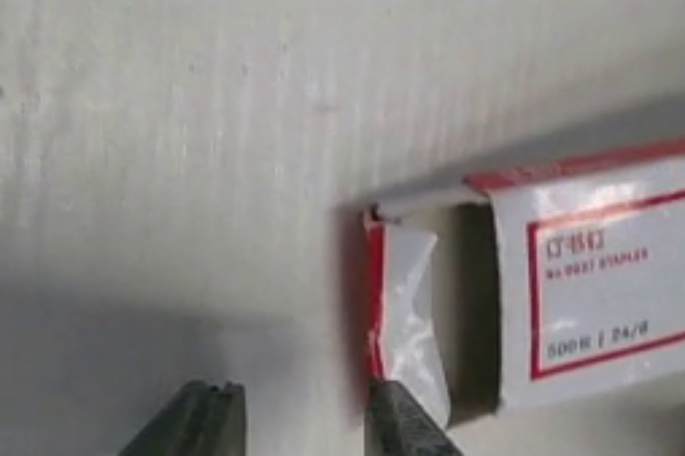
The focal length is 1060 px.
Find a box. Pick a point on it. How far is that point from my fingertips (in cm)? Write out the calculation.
Where the fingertips would meet: at (296, 403), depth ~ 14.9 cm
Box: at (583, 276), depth ~ 16.4 cm
Ahead = object depth - fingertip depth = 16.4 - 14.9 = 1.5 cm
Right of the fingertips ~ 4.5 cm
Down from the fingertips ~ -1.8 cm
Distance = sqrt(ahead**2 + right**2 + down**2) = sqrt(1.5**2 + 4.5**2 + (-1.8)**2) = 5.1 cm
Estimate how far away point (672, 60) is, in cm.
19.3
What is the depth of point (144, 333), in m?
0.144
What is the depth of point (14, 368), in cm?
13.5
